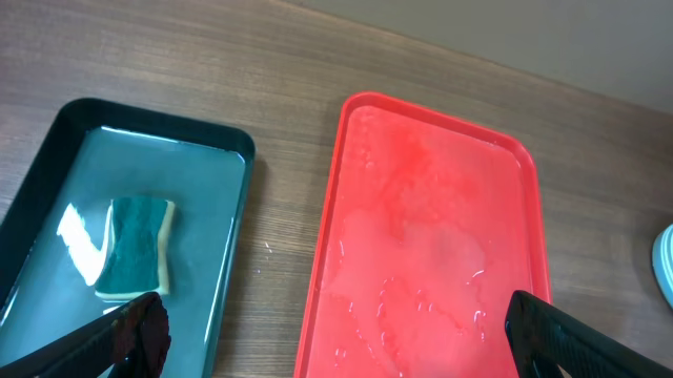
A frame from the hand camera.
Query: Left of the end effector or right of it, where's the red tray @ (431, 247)?
Options: right | left
Result: right
Query: distance left right from fingers to the green-topped sponge?
Options: left by 17.5 centimeters | right by 17.5 centimeters
Result: left by 17.5 centimeters
Query: How far is the green-topped sponge beyond where the jaws currently end, along the gripper axis?
Options: 7.7 centimeters | 1.8 centimeters | 3.7 centimeters | 15.9 centimeters
Result: 15.9 centimeters
